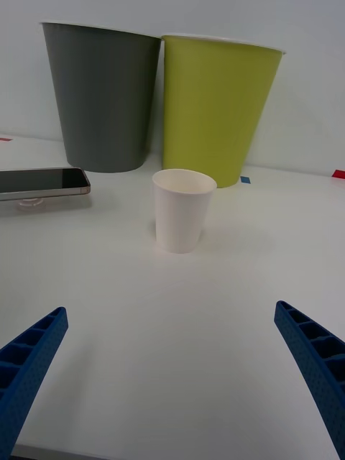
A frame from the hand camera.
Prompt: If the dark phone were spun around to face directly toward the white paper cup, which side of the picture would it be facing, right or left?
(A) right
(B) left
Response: A

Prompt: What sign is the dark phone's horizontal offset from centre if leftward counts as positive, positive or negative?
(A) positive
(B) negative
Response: A

